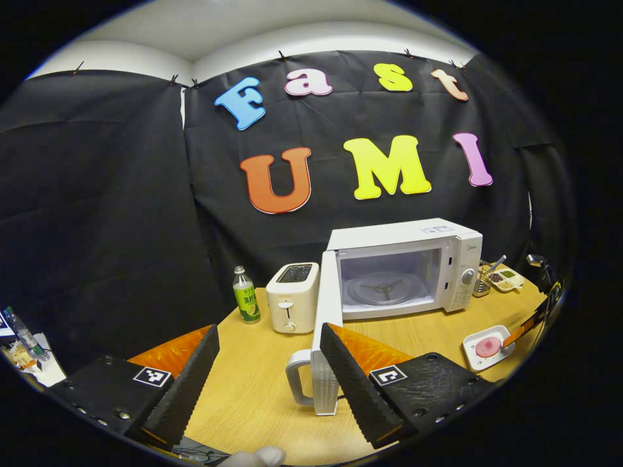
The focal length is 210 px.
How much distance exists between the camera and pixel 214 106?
77.4 cm

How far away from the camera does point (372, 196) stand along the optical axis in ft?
2.665

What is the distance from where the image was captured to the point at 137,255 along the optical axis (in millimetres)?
559

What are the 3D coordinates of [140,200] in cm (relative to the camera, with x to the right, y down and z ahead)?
(-63.1, -15.0, 57.4)

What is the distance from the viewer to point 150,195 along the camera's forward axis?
60.7cm

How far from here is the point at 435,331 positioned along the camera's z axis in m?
0.391

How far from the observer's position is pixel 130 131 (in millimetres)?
497

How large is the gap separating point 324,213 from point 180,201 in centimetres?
60.3

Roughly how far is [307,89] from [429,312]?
1088 millimetres

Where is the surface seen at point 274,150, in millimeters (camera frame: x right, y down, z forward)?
(-146, -404, 807)

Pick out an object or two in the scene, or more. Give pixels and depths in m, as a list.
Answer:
- white toaster [291,297]: 0.460 m
- green bottle [247,295]: 0.528 m
- white microwave [403,266]: 0.671 m

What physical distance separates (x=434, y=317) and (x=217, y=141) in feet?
3.626

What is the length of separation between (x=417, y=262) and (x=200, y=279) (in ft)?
2.801

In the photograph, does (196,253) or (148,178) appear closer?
(148,178)

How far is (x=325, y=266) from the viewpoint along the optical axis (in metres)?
0.383

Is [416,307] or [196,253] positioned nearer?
[416,307]

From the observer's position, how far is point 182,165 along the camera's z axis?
72.2 cm
